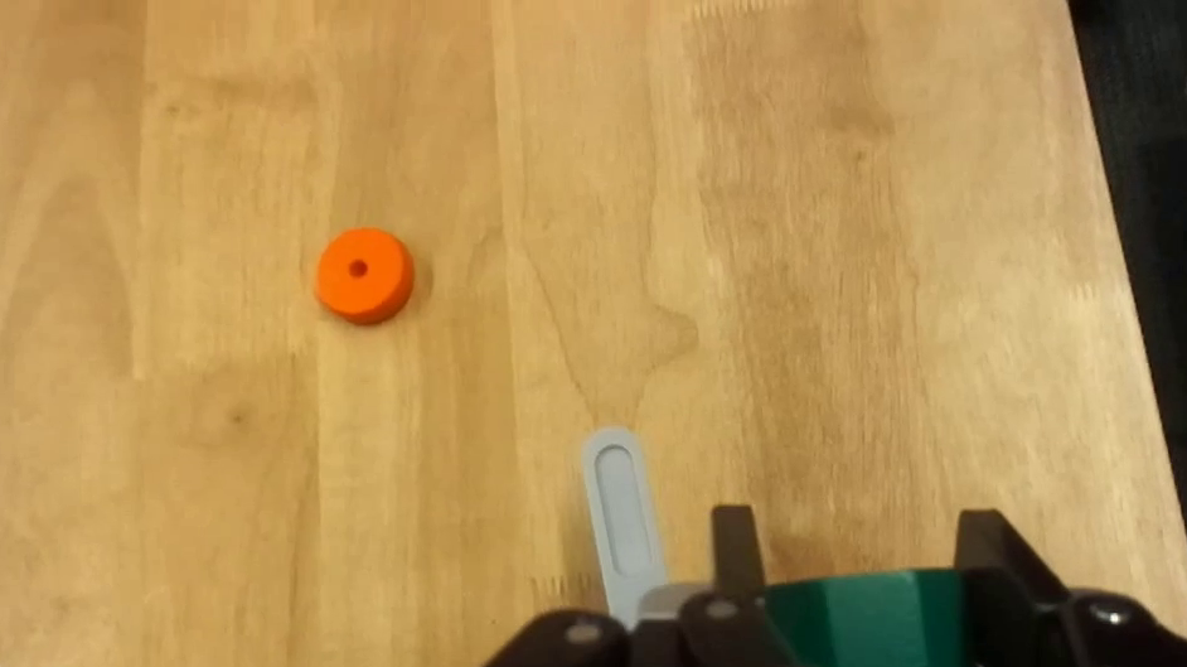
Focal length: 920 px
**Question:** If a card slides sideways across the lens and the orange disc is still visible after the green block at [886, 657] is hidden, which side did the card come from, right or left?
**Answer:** Right

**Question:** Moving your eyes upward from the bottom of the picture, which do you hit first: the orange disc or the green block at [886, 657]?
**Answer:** The green block

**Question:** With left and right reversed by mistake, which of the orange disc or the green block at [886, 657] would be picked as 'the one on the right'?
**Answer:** The orange disc

